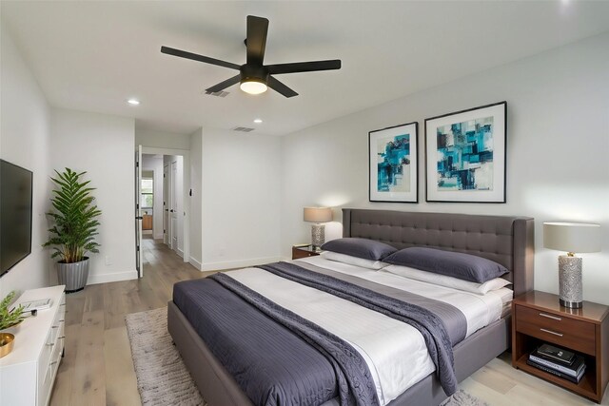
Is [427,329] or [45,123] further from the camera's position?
[45,123]

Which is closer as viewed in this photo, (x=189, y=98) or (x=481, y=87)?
(x=481, y=87)

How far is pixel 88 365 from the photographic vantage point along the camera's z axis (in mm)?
2463

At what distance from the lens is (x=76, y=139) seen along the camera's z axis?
4.46m

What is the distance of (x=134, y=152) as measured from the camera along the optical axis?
4.94 m

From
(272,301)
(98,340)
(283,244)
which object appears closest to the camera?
(272,301)

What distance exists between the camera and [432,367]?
1832 mm

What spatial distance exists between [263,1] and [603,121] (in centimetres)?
268

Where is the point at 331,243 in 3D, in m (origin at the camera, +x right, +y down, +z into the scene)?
(0.35, 0.53, 3.89)

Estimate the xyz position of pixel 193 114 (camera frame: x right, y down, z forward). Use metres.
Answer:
(-1.68, -1.34, 4.55)

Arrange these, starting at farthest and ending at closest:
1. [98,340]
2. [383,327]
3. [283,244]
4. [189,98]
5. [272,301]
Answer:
[283,244], [189,98], [98,340], [272,301], [383,327]

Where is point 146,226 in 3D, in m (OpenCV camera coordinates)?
(-6.01, 0.90, 11.42)

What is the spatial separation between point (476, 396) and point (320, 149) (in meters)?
3.90

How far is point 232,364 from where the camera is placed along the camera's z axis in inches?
63.9

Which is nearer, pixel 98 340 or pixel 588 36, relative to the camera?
pixel 588 36

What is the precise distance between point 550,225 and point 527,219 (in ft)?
1.05

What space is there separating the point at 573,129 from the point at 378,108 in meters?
2.14

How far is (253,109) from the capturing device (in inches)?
170

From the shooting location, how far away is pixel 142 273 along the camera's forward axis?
5109 millimetres

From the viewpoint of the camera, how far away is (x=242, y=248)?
228 inches

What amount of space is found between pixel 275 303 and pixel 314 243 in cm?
255

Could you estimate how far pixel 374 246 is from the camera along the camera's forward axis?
344cm

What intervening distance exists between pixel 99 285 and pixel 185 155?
2787 mm
